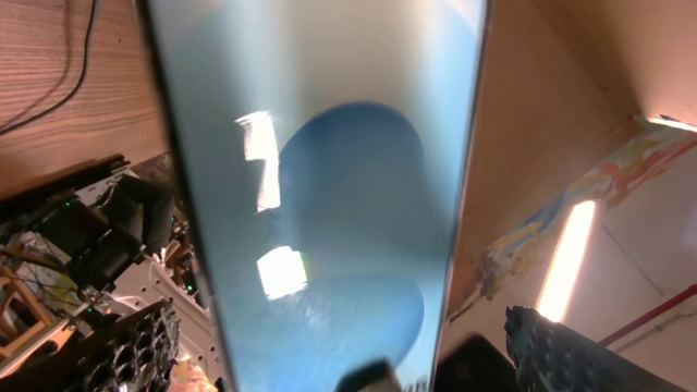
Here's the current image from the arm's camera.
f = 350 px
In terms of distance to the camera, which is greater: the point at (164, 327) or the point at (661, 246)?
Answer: point at (661, 246)
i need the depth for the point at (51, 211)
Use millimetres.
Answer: 477
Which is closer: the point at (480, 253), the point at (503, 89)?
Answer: point at (503, 89)
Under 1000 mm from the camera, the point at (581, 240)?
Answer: No.
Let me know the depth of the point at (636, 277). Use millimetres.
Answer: 2145
